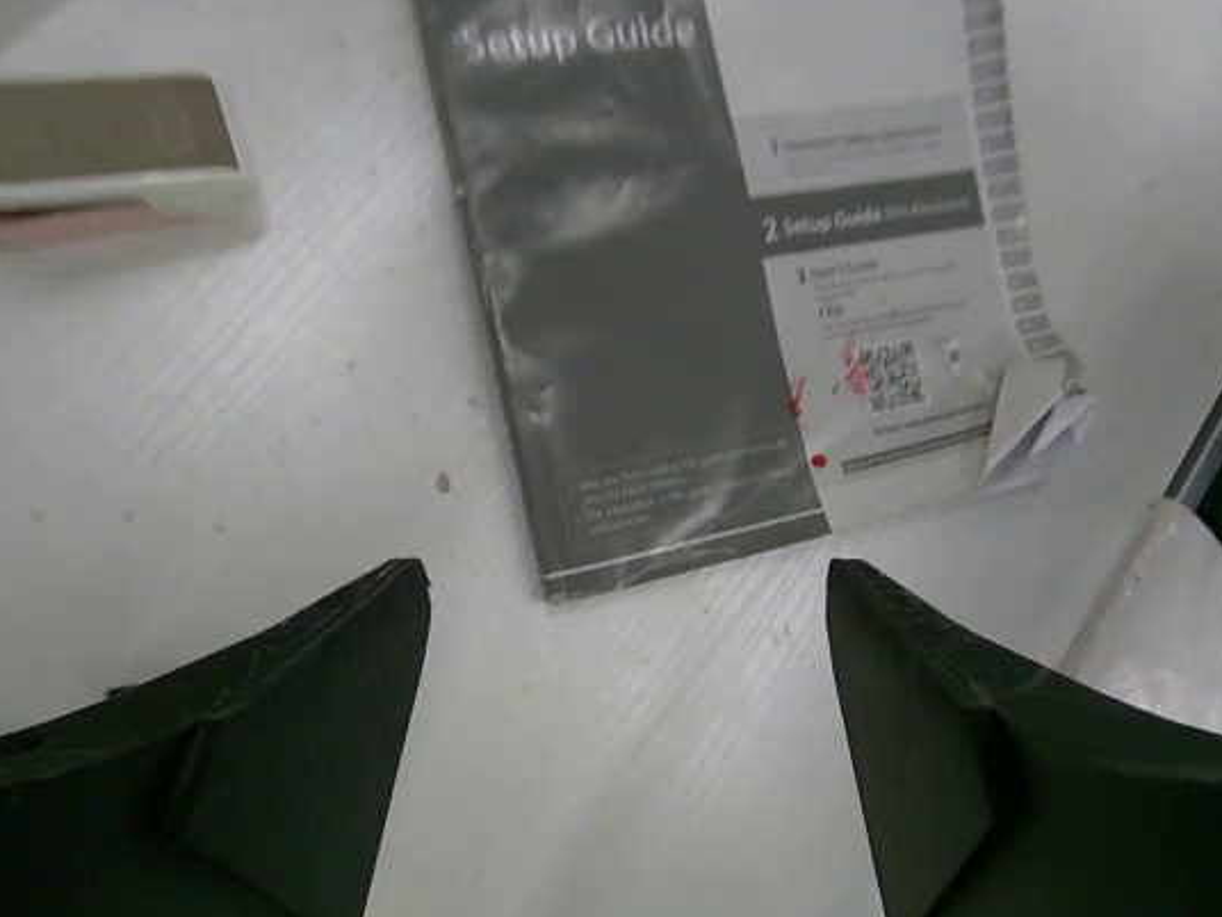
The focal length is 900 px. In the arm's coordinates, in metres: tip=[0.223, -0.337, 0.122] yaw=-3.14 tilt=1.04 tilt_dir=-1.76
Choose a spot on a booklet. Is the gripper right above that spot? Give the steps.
Booklet: at (732, 158)
Spot straight below the gripper: (519, 582)
Gap right in the image ≈ 0.061 m
Gap up in the image ≈ 0.128 m
Image right, in the arm's axes = (cos(yaw), sin(yaw)) = (cos(-3.14), sin(-3.14)) = (-1.000, -0.002)
Image up, in the arm's axes = (-sin(yaw), cos(yaw)) = (0.002, -1.000)
Move = gap right × image right + gap up × image up = 0.061 × (-1.000, -0.002) + 0.128 × (0.002, -1.000) = (-0.061, -0.128) m
New position = tip + move = (0.223, -0.337) + (-0.061, -0.128) = (0.162, -0.465) m
Distance to move = √((-0.061)² + (-0.128)²) = 0.142 m
Lined up (within 0.02 m)? 0.142 ≥ 0.02, so no
